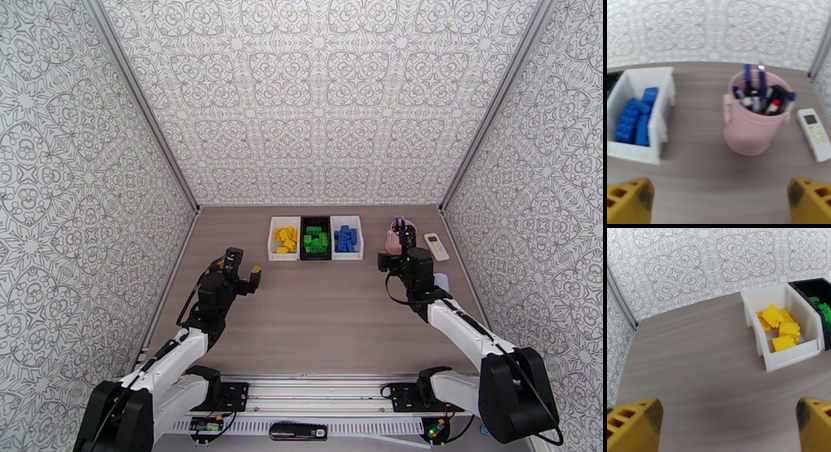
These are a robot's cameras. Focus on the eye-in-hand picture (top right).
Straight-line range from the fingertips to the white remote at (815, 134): 27.2 centimetres.
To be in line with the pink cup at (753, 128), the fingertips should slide 4.0 centimetres right.
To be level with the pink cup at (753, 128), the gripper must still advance 11.6 centimetres.
